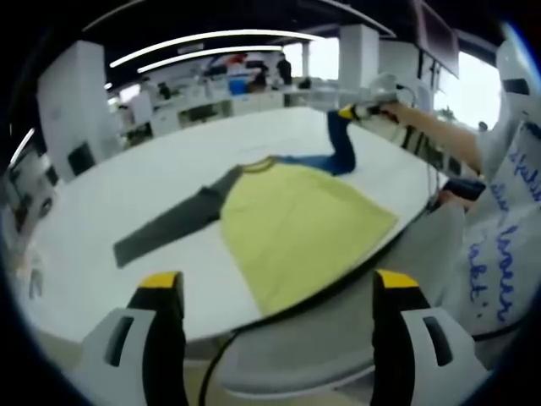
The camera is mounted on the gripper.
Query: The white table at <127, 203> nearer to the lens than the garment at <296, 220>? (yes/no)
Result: No
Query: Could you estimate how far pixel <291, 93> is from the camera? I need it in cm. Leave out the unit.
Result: 257.9
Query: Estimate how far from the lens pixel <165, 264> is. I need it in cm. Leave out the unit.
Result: 29.7
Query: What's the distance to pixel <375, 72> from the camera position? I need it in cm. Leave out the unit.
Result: 321.7
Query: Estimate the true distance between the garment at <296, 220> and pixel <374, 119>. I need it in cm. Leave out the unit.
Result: 464.1
